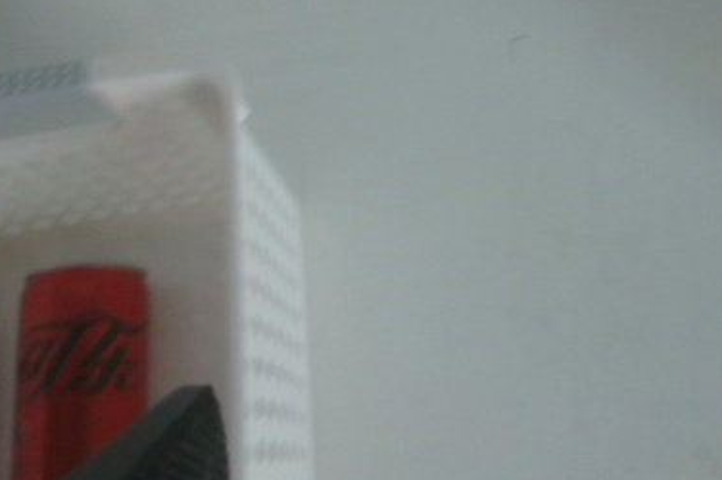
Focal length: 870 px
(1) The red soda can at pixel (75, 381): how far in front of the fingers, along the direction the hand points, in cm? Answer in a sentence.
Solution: Counting only the direction the gripper points, the red soda can at pixel (75, 381) is ahead of the jaw tips by 21.5cm.
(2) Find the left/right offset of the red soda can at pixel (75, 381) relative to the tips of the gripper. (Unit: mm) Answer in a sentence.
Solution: Laterally, the red soda can at pixel (75, 381) lies away from the gripper tips by 168mm left.
